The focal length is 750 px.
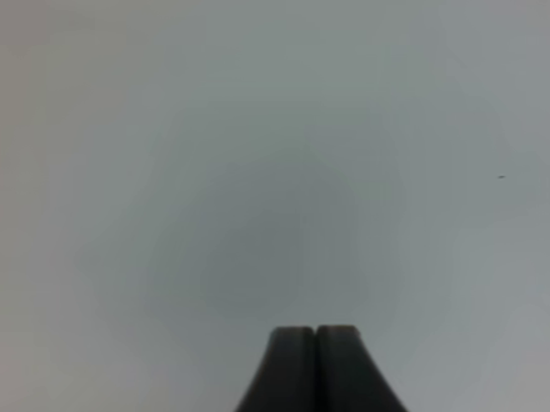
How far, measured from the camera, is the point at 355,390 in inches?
3.75

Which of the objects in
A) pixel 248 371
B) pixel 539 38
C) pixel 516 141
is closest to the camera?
pixel 248 371

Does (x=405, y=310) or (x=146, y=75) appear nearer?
(x=405, y=310)

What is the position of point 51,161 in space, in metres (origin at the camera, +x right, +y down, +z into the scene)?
(-0.148, -0.030, 0.503)

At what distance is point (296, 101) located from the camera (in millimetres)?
523

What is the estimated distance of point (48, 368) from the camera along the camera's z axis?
40.5 centimetres

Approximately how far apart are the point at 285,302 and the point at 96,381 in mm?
107

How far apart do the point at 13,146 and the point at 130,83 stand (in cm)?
9.4

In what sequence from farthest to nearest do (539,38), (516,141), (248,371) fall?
1. (539,38)
2. (516,141)
3. (248,371)

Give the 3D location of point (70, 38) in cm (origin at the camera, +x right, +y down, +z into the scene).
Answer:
(-15.9, -13.1, 58.9)

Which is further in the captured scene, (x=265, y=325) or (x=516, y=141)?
(x=516, y=141)

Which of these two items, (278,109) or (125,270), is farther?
(278,109)

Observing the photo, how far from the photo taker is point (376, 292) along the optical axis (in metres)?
0.42

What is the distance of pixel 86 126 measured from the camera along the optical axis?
52.3 cm

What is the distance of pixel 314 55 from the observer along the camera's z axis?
0.55 meters

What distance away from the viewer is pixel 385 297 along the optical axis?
0.41m

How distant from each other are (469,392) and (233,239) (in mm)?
159

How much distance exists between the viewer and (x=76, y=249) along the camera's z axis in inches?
17.89

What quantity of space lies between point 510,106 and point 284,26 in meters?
0.18

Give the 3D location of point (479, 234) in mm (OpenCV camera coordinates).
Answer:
(119, 16, 437)

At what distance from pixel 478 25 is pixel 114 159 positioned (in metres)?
0.28

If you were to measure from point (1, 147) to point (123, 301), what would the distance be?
0.533 feet

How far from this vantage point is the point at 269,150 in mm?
494
